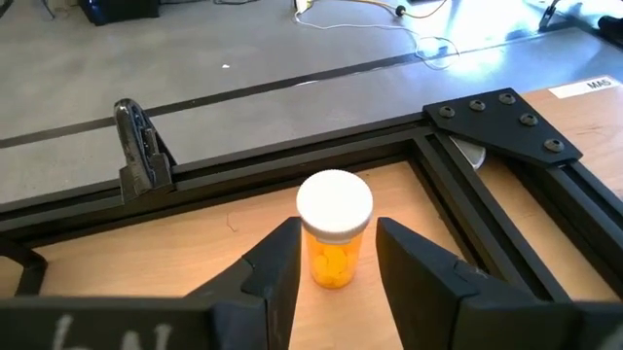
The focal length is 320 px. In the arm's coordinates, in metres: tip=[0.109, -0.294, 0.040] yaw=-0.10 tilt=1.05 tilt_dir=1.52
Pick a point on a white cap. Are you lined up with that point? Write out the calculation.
White cap: at (334, 228)
Where the gripper would land if it went straight down: (340, 227)
Error right in the picture ≈ -0.002 m
Error up in the picture ≈ -0.006 m
Picture right, in the arm's axes = (cos(yaw), sin(yaw)) = (cos(-0.10), sin(-0.10)) = (0.995, -0.100)
Picture up, in the arm's axes = (-sin(yaw), cos(yaw)) = (0.100, 0.995)
Move = error right * picture right + error up * picture up = -0.002 * (0.995, -0.100) + (-0.006) * (0.100, 0.995) = (-0.003, -0.006) m
Goal = tip + move = (0.109, -0.294) + (-0.003, -0.006) = (0.106, -0.300) m
Length of the move = sqrt((-0.003)^2 + (-0.006)^2) = 0.007 m
Lined up (within 0.02 m)? 0.007 < 0.02, so yes
